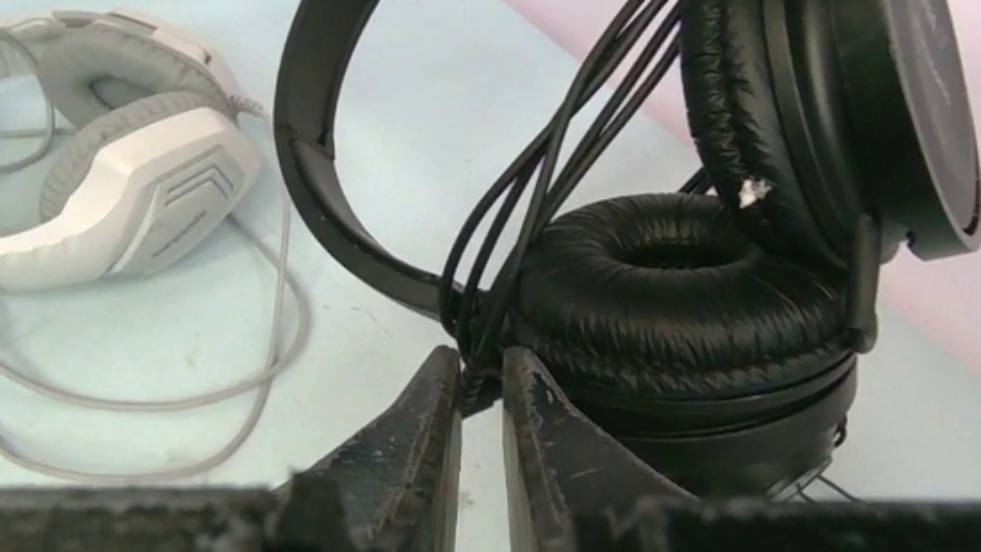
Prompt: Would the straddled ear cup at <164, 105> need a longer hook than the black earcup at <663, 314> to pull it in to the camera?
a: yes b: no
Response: a

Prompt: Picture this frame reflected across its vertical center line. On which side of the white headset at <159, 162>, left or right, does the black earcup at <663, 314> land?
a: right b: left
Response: b

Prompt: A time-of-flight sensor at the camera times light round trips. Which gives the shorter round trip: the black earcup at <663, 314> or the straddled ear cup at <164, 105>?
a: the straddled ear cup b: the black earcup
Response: b

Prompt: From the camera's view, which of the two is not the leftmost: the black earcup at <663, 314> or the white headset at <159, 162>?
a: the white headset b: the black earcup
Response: b

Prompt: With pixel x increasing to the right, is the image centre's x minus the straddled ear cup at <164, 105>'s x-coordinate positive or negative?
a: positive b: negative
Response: a

